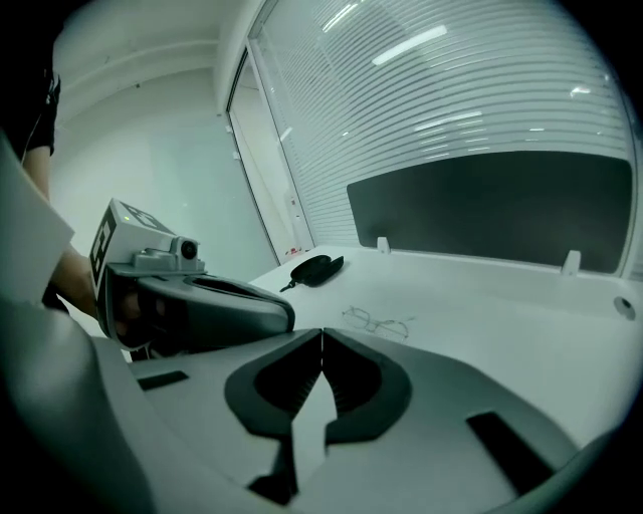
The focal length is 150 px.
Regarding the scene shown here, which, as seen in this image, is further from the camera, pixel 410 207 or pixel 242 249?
pixel 242 249

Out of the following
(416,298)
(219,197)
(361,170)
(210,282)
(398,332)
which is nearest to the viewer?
(210,282)

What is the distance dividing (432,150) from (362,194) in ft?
0.760

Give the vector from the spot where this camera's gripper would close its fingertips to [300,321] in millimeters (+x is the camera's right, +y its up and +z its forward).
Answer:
(-42, -89, 198)

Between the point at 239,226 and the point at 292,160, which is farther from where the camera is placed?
the point at 239,226

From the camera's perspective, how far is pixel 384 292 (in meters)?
0.309

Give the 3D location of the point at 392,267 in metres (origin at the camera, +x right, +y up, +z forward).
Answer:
(0.184, -0.033, 0.386)

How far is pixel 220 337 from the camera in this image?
0.069m

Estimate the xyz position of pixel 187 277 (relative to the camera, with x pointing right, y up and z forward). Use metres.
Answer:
(-0.115, -0.019, 0.102)

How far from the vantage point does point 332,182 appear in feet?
1.832

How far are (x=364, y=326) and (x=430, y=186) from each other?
33.6cm

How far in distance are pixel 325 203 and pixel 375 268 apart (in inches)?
14.66

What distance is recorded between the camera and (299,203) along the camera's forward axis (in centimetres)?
75.9

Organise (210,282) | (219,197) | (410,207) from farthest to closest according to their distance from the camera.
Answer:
(219,197), (410,207), (210,282)

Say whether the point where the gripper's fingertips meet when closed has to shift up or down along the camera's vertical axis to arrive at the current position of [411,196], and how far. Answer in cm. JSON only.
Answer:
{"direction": "up", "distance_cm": 20.1}

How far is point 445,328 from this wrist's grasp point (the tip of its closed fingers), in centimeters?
21.3

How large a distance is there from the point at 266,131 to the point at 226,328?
198.1 cm

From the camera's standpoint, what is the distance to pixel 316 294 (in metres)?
0.382

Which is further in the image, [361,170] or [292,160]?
[292,160]

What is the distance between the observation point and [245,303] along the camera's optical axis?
7.9 cm

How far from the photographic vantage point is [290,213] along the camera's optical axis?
5.650ft

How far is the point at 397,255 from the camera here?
43.5cm

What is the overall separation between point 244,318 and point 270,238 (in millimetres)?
1497

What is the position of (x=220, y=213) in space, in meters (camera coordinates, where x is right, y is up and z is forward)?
(-0.918, 0.373, 1.172)

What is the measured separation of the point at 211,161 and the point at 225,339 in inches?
64.47

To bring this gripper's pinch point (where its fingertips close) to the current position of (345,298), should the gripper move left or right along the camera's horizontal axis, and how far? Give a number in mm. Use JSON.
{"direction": "right", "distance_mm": 55}

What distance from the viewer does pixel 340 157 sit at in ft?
1.581
